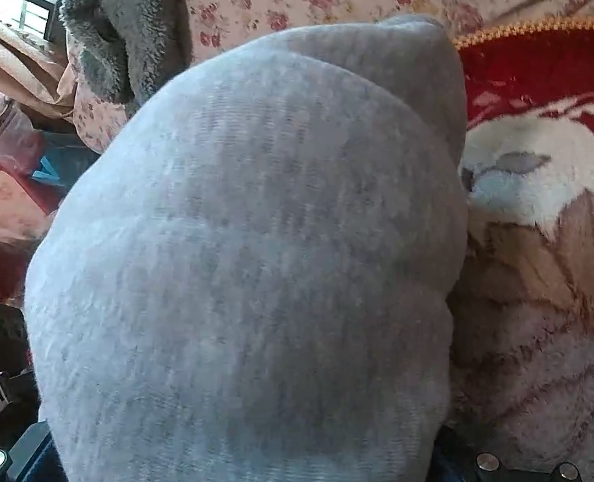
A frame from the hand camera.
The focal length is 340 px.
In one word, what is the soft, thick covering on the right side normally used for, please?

Warmth

The point at (311,217) — depth?

2.5in

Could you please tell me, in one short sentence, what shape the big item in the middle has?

It has a rounded, bulging shape.

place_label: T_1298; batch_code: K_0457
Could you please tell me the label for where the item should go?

The place label is T_1298.

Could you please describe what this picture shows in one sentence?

A bundle of light grey fabric fills most of the view, with a floral-patterned cloth, a fluffy dark grey item and a plush red, white and brown blanket behind it.

Length of the straight line joining the point at (245,268) and the point at (311,217)?

0.6in

